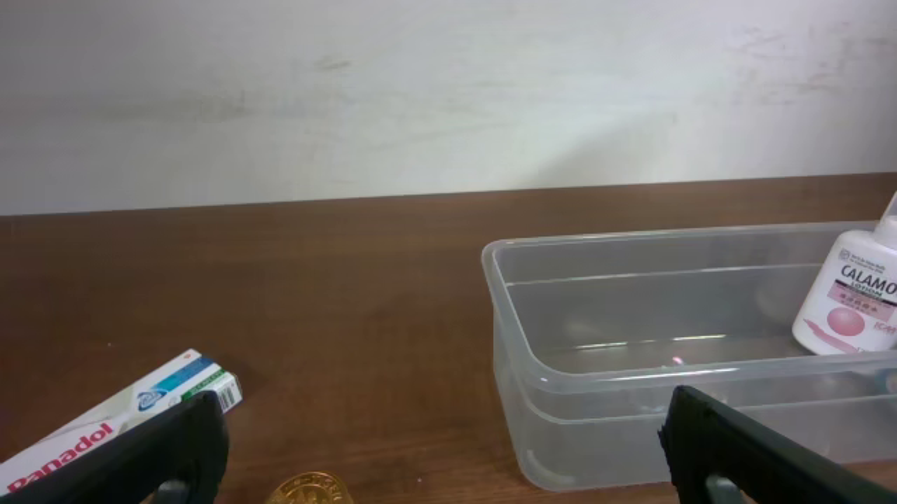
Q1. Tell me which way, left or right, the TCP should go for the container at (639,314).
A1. Right

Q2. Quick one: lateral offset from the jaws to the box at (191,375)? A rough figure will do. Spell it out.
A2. One hundred seventy-two millimetres to the left

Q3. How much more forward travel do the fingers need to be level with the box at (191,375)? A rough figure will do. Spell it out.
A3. One hundred sixty-three millimetres

